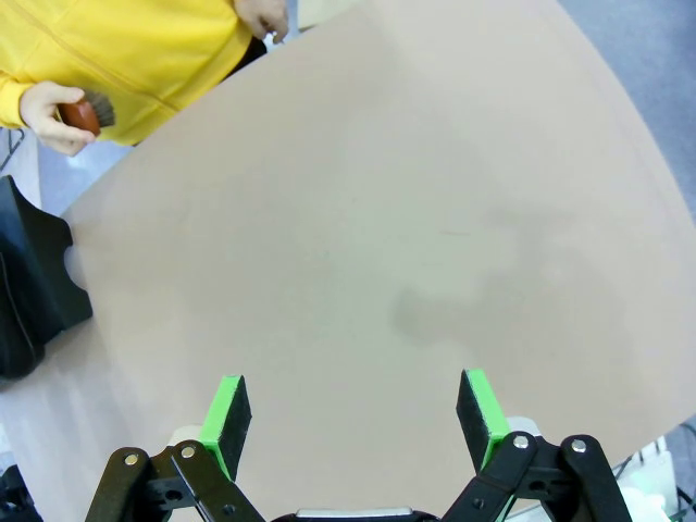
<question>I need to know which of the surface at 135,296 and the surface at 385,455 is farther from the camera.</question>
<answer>the surface at 135,296</answer>
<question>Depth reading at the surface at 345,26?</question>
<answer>40.6 centimeters</answer>
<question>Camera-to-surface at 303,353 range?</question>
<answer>39.9 centimeters</answer>
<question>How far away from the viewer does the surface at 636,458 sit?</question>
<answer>40.8 centimeters</answer>
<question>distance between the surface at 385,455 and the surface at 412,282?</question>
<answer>18.0 centimeters</answer>
